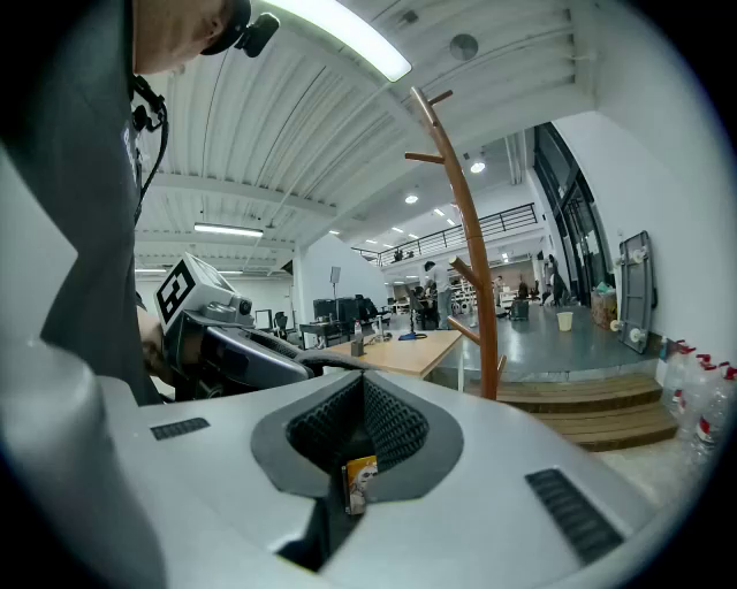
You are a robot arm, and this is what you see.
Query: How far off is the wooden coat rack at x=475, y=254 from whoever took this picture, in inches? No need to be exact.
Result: About 12 inches.
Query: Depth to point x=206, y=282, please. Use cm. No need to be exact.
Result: About 14 centimetres.
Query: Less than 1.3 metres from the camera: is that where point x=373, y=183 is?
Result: No.
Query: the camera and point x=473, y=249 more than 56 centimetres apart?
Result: No.
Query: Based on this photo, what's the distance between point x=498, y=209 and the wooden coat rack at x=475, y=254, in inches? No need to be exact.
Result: About 257 inches.
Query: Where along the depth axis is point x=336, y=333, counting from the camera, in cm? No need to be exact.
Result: About 307 centimetres.
